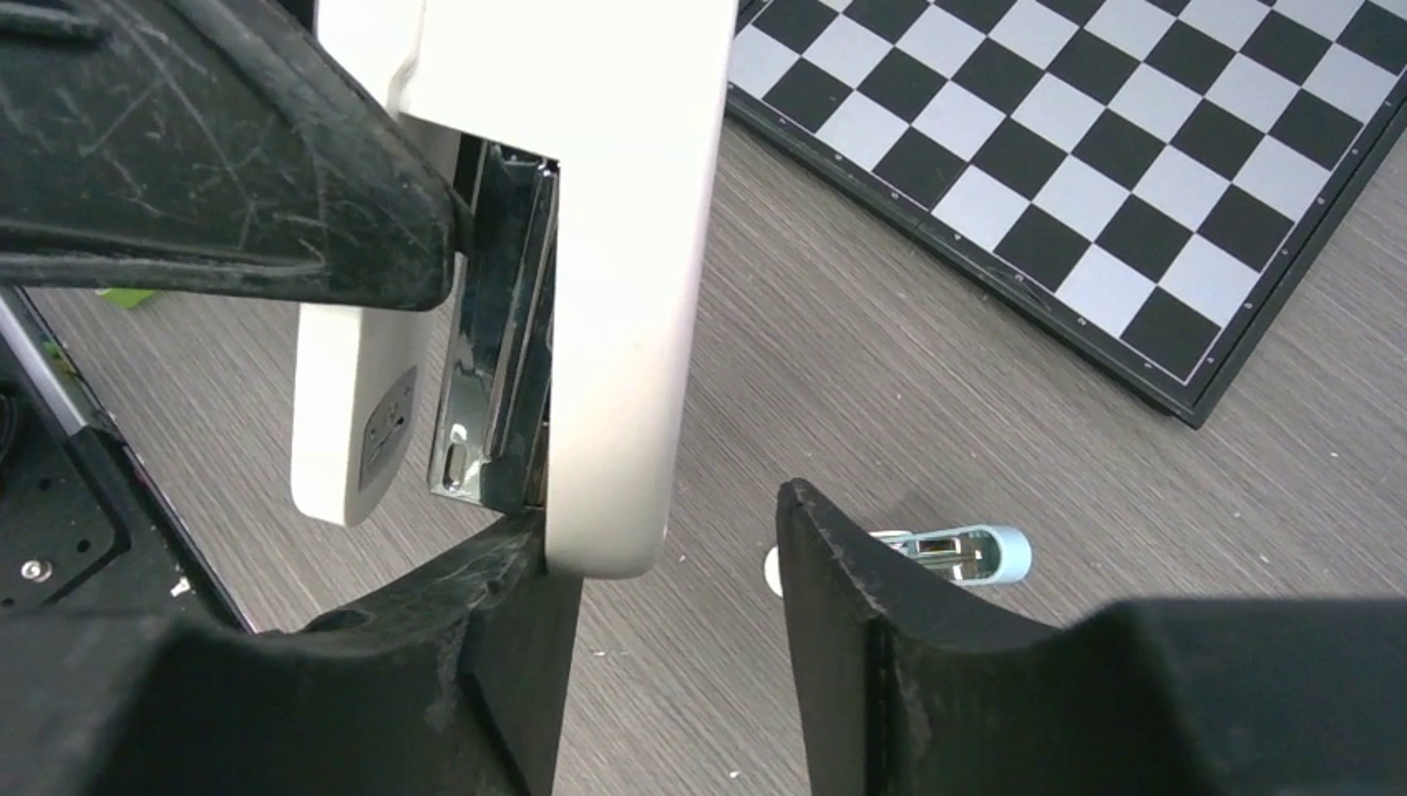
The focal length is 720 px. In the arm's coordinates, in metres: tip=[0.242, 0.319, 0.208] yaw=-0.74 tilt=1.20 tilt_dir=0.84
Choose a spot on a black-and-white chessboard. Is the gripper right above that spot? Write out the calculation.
Black-and-white chessboard: pixel (1120, 150)
Where the gripper would land: (680, 493)
Error right in the picture ≈ 0.214 m
Error up in the picture ≈ 0.208 m
Picture right, in the arm's axes = (cos(yaw), sin(yaw)) = (cos(-0.74), sin(-0.74)) = (0.738, -0.674)
Picture up, in the arm's axes = (-sin(yaw), cos(yaw)) = (0.674, 0.738)
Move = error right × picture right + error up × picture up = 0.214 × (0.738, -0.674) + 0.208 × (0.674, 0.738) = (0.298, 0.009) m
Goal = tip + move = (0.242, 0.319) + (0.298, 0.009) = (0.540, 0.328) m
Distance to move = √(0.298² + 0.009²) = 0.298 m
Lined up (within 0.02 m)? 0.298 ≥ 0.02, so no
